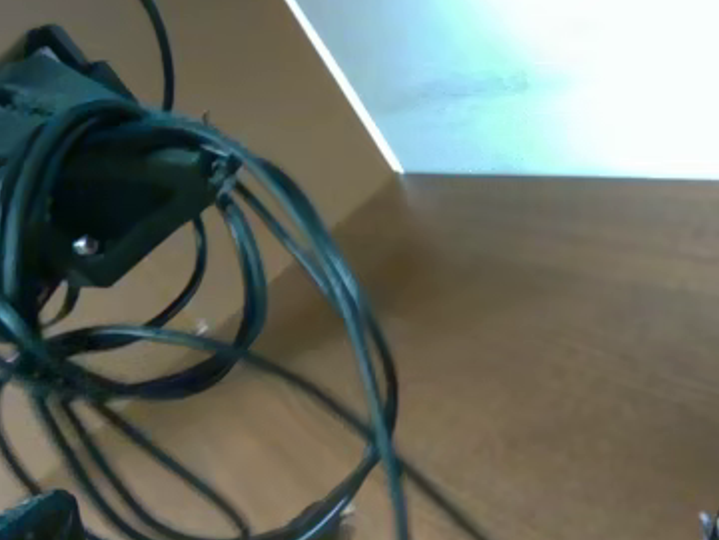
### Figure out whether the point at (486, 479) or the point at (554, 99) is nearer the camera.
The point at (486, 479)

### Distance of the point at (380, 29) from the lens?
~89 cm

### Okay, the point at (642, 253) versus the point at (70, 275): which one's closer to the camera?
The point at (70, 275)

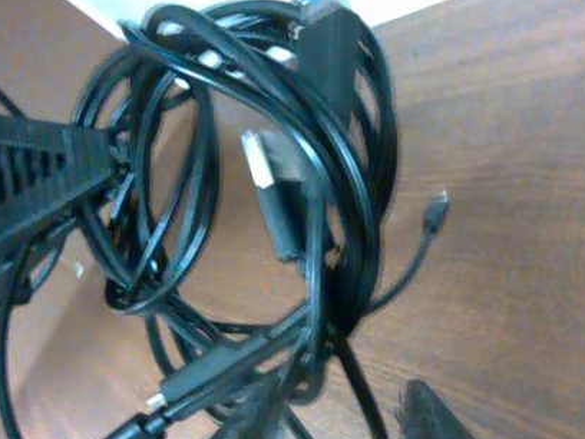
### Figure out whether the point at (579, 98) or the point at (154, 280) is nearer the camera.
The point at (154, 280)

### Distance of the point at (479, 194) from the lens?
~32 cm

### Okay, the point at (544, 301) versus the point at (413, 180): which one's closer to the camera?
The point at (544, 301)

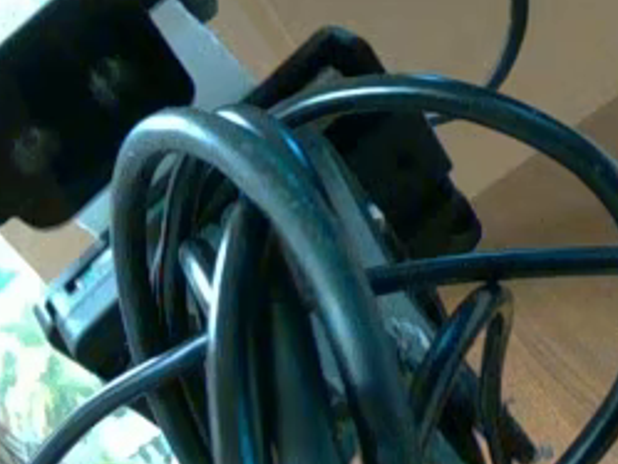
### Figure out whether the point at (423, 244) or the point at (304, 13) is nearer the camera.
The point at (423, 244)

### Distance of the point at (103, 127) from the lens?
~17 cm

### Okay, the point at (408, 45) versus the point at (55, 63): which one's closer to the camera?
The point at (55, 63)

